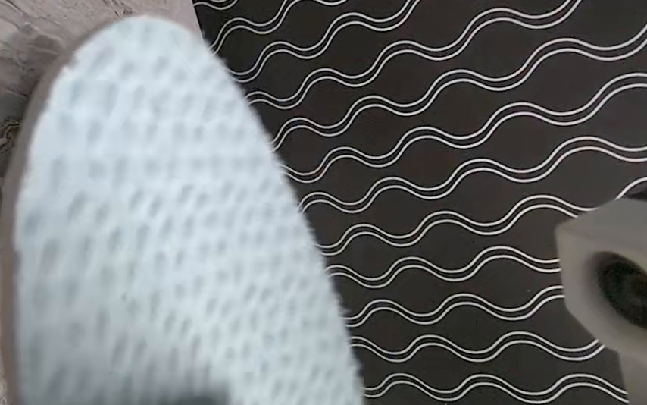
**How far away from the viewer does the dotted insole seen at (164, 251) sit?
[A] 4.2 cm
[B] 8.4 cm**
B

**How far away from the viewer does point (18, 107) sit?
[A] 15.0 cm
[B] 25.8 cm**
B

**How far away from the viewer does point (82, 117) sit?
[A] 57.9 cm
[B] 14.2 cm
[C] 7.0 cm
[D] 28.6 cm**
C

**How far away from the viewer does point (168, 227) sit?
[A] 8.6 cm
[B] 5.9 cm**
A

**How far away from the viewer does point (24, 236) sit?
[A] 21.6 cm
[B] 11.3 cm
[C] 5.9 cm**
C

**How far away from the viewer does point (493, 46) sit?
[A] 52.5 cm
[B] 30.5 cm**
A

